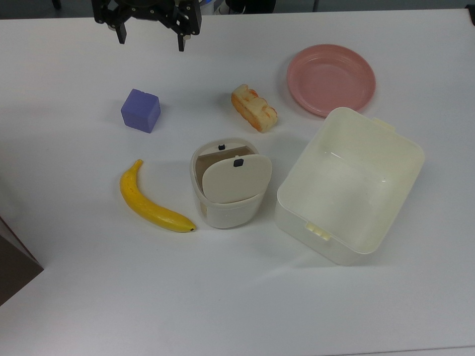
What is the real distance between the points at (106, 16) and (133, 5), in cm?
9.3
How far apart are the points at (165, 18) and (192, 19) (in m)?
0.037
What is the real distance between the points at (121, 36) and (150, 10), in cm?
9.4
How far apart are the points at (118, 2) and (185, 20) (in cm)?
9.8
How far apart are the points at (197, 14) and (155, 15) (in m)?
0.060
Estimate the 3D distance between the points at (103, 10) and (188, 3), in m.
0.126
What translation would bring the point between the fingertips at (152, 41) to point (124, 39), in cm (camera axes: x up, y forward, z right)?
0.2, -0.3, -4.3
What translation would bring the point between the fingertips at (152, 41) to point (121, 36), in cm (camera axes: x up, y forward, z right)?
0.3, -1.8, -4.5
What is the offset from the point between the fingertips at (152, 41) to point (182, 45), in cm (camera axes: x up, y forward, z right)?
-1.1, -1.7, 4.7
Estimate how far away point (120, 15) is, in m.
0.617
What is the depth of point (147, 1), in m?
0.562
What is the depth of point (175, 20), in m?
0.629
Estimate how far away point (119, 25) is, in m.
0.644
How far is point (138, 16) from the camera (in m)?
0.624
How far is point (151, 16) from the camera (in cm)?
60.6
